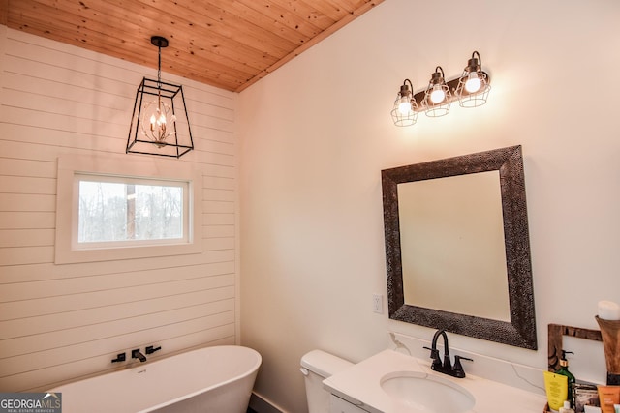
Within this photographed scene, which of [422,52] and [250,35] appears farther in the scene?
[250,35]

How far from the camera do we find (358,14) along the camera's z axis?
215 cm

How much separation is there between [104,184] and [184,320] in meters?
1.36

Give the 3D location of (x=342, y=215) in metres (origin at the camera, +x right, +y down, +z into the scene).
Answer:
(0.22, 0.06, 2.23)

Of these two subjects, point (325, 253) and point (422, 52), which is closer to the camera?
point (422, 52)

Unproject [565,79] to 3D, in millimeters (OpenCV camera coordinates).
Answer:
(1068, -531, 1351)

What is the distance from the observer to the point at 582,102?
1.31 metres

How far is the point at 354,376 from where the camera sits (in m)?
1.57

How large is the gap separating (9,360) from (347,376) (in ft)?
7.40

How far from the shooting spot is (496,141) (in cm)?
153

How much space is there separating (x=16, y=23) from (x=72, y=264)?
172 centimetres

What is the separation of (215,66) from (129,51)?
67cm

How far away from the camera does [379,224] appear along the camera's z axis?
2002 millimetres

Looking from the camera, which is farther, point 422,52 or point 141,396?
point 141,396

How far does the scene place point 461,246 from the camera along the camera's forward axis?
163 cm

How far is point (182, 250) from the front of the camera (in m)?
2.91

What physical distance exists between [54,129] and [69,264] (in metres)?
1.01

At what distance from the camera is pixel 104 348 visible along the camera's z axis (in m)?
2.48

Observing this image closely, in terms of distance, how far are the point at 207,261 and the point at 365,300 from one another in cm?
167

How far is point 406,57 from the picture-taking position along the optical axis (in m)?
1.90

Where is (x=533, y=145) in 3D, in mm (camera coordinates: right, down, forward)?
(987, -270, 1427)

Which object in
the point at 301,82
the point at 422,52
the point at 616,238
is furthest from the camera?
the point at 301,82

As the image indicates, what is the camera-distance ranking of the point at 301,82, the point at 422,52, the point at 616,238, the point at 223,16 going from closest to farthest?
the point at 616,238 → the point at 422,52 → the point at 223,16 → the point at 301,82
